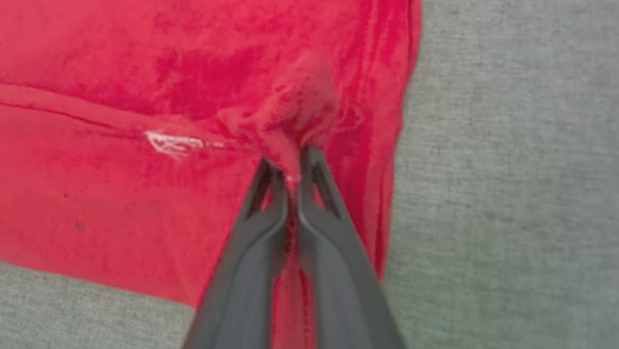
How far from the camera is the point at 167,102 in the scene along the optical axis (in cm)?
14.6

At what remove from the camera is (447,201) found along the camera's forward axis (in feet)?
0.42

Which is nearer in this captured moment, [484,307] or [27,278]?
[484,307]

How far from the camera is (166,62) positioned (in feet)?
0.49

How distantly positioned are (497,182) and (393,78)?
0.05 meters

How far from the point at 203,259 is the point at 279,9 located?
96 mm

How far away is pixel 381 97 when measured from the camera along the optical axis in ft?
0.43

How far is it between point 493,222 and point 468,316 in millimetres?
29

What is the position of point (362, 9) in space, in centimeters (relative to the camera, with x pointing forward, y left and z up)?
(13.9, -1.9, 6.0)

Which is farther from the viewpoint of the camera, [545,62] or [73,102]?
[73,102]

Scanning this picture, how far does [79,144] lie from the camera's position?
14.7 centimetres

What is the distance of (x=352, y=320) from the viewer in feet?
0.21

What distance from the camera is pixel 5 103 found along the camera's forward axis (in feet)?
0.51

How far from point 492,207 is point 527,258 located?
17mm

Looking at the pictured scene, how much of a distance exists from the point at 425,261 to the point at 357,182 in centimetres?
3.2

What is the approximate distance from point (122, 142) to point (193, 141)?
0.100 ft

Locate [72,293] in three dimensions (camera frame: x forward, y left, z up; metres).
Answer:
(0.145, 0.088, -0.044)

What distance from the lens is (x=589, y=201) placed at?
0.399 feet

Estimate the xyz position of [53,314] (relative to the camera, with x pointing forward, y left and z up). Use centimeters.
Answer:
(14.5, 9.6, -5.2)

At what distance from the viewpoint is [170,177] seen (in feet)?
0.45
